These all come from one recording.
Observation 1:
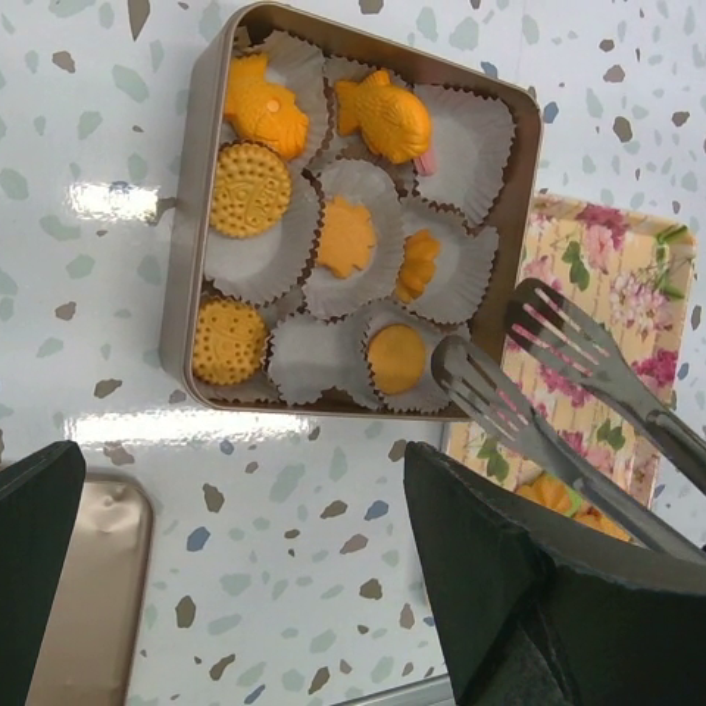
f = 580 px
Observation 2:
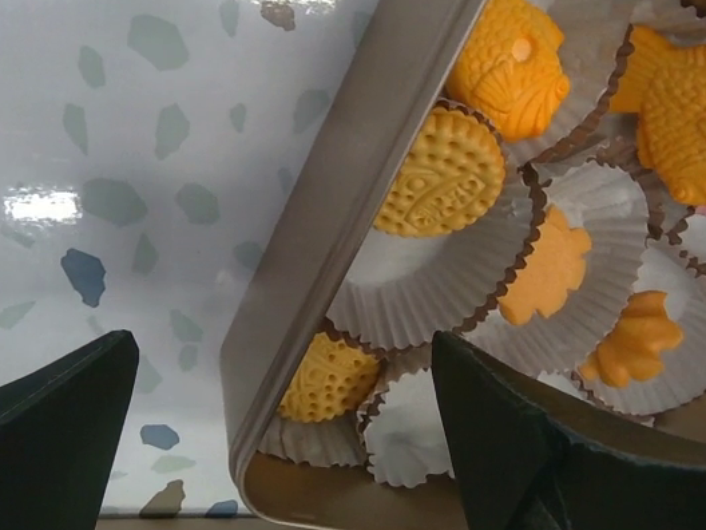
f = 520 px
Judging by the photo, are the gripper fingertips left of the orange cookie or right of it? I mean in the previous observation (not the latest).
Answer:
right
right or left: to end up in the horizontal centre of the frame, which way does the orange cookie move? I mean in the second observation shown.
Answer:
left
